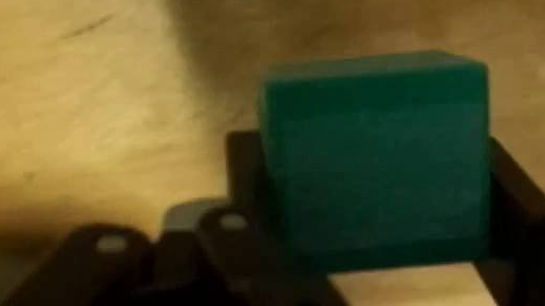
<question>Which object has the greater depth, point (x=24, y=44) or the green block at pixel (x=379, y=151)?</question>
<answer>point (x=24, y=44)</answer>
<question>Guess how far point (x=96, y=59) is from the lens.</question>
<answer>10.0in</answer>
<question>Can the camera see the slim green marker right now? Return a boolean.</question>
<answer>false</answer>
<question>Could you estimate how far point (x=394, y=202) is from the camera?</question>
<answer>5.7in</answer>
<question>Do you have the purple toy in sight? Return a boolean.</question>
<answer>false</answer>
